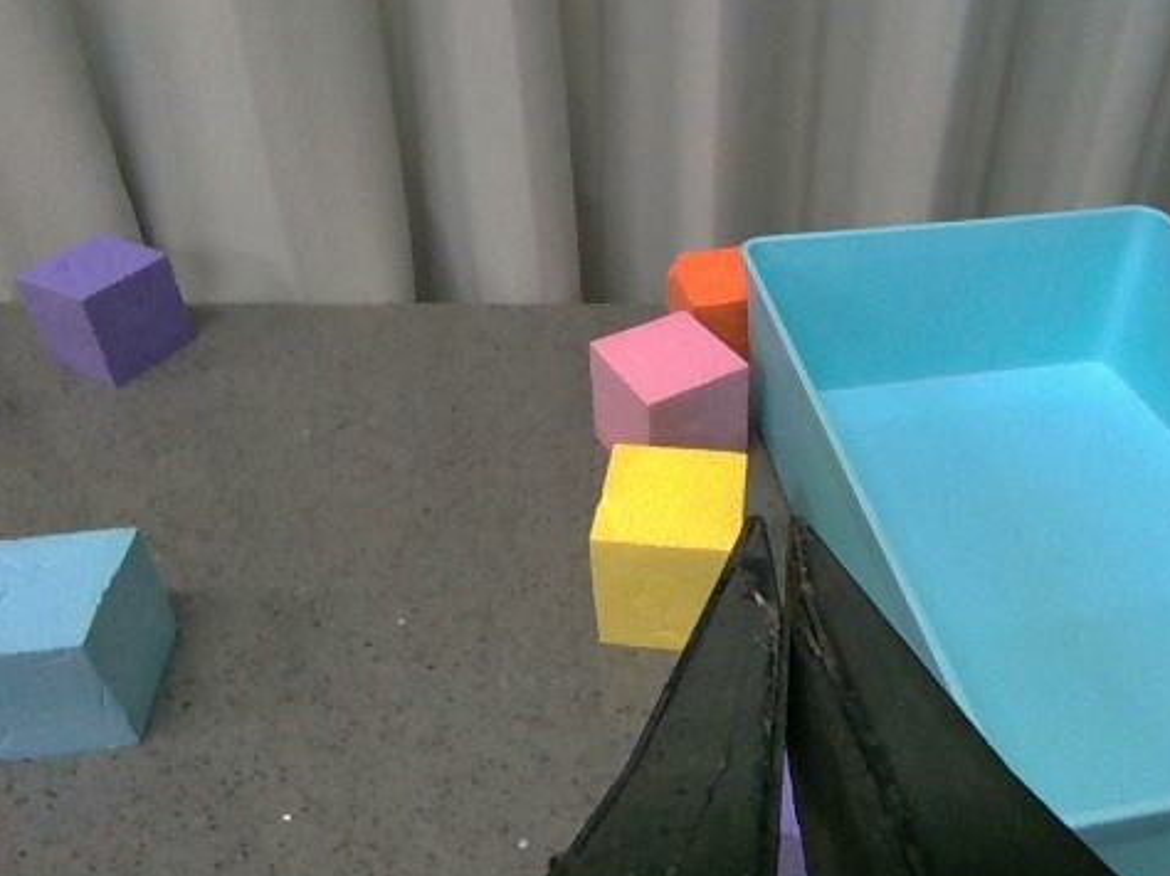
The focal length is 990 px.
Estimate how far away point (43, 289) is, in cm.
55.1
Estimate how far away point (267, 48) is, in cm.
55.2
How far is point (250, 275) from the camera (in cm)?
65.5
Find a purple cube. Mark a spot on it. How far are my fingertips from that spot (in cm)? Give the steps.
Where the fingertips would meet: pixel (747, 544), depth ≈ 10.0 cm
Purple cube: pixel (107, 309), depth ≈ 55.5 cm
Forward = object depth − fingertip depth = 55.5 − 10.0 = 45.5 cm
Right of the fingertips ≈ -32.8 cm
Down from the fingertips ≈ -3.0 cm
Distance = √(forward² + right² + down²) = √(45.5² + (-32.8)² + (-3.0)²) = 56.2 cm
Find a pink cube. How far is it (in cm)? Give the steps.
Position in the image: (672, 386)
Edges: (589, 376), (750, 382)
Size in the image = √((750 − 589)² + (382 − 376)²) = 161 px
Real size ≈ 8.0 cm
Distance = focal length × real size ÷ size in the image = 990 × 8.0 ÷ 161 = 49.2 cm
